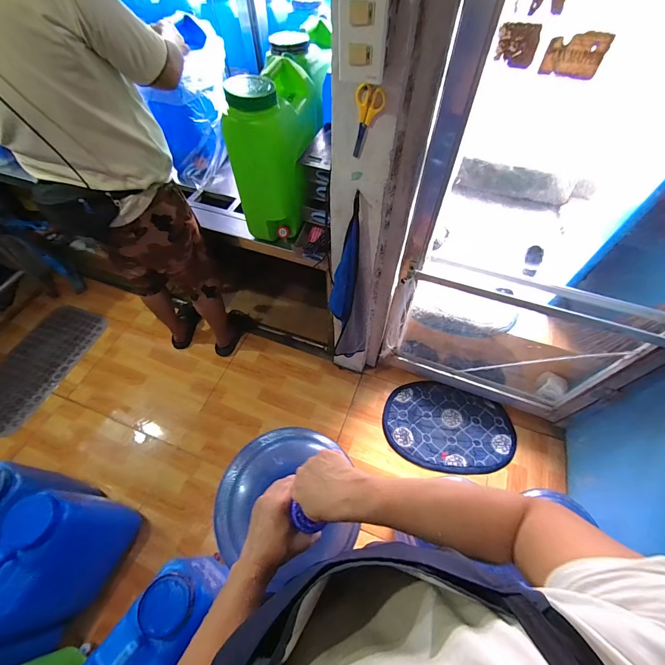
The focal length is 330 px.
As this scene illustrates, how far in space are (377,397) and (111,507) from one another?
3.363ft

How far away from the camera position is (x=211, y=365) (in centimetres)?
148.8

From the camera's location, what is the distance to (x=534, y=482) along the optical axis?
48.81 inches

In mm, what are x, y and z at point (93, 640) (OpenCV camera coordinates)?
(-729, 939, 994)

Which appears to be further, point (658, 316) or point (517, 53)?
point (658, 316)

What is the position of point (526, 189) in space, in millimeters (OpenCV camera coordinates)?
(1256, -921, 2105)

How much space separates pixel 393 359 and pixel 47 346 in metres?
1.608

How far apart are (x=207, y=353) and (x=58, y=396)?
63.7 cm

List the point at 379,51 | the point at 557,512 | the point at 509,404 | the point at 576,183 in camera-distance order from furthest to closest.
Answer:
the point at 576,183
the point at 509,404
the point at 379,51
the point at 557,512

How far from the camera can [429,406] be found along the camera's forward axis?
1.403 m

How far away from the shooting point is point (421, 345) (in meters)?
1.431

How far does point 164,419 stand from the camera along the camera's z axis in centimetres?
138.0

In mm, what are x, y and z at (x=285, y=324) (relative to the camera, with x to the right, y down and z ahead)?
(-244, -41, 1686)

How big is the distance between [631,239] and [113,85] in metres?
1.531

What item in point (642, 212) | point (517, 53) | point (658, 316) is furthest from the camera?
point (642, 212)

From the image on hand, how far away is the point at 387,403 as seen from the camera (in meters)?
1.430

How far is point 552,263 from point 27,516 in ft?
7.674

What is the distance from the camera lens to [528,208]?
2.174m

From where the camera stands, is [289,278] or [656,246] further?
[289,278]

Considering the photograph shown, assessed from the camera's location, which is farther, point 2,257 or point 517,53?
point 2,257

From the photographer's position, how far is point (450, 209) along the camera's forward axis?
2.306 metres

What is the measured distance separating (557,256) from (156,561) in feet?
7.421

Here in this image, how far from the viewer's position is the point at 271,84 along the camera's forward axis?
758mm
